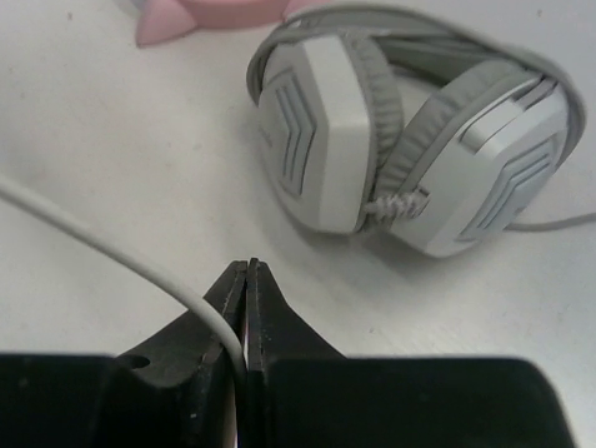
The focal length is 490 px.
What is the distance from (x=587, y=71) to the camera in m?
0.393

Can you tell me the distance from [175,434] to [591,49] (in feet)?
1.544

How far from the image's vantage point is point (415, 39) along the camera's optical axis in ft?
0.842

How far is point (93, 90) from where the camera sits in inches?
13.82

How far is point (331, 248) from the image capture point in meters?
0.282

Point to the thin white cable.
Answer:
[30,207]

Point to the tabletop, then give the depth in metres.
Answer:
[18,100], 0.341 metres

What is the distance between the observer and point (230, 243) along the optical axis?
28.0cm

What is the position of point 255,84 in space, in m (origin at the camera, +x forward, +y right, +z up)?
(0.296, -0.026, 0.085)

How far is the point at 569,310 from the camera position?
26.8 cm

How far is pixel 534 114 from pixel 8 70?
36.3 cm

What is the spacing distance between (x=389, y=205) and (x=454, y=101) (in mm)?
51

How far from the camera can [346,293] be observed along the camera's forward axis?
0.872ft

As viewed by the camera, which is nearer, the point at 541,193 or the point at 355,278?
the point at 355,278

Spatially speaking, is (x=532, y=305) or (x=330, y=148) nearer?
(x=330, y=148)

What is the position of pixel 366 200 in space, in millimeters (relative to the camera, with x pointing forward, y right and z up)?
(225, 31, 11)

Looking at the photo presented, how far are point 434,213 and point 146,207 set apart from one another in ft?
0.559

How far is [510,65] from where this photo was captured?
9.09 inches
